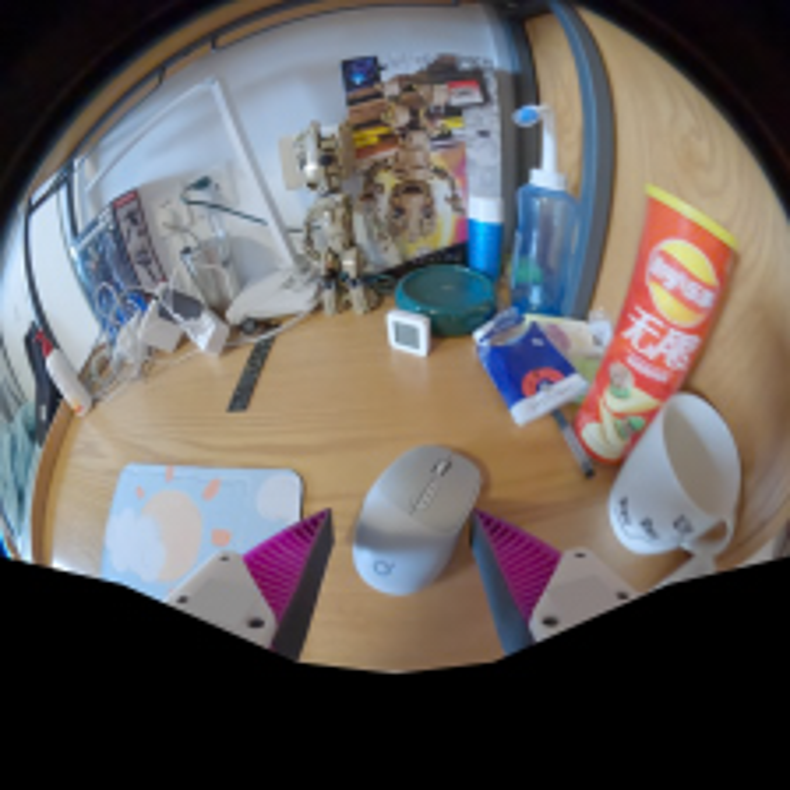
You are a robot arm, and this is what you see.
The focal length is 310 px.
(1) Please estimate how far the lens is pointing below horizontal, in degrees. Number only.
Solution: 48
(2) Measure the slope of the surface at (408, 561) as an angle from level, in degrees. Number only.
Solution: 39
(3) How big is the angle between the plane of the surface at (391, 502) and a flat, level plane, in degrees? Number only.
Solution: 3
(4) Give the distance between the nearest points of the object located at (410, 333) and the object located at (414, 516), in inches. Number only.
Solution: 5.3
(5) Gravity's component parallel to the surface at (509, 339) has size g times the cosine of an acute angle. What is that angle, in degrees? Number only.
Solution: 80
